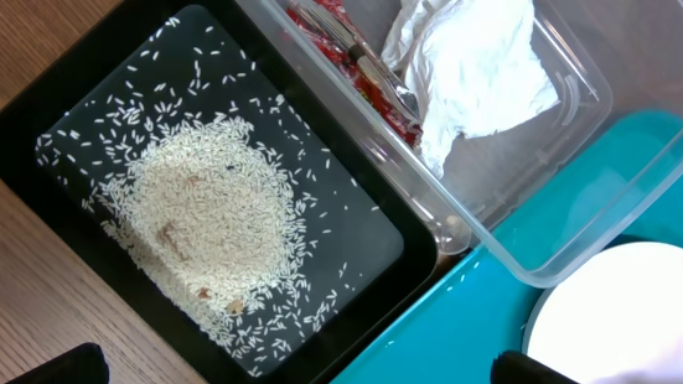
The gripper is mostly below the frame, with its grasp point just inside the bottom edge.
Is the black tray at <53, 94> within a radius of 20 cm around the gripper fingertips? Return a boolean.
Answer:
false
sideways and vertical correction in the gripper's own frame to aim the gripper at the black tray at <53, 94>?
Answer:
left by 16.7 cm, up by 3.2 cm
